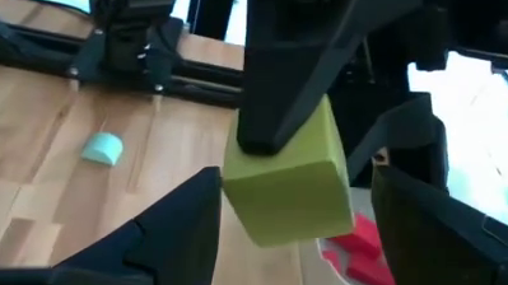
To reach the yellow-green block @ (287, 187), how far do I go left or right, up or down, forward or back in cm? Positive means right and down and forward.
-0.4, 0.3, 0.1
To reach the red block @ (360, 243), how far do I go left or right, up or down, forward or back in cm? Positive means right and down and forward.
9.2, 22.5, 25.9
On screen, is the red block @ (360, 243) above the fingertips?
no
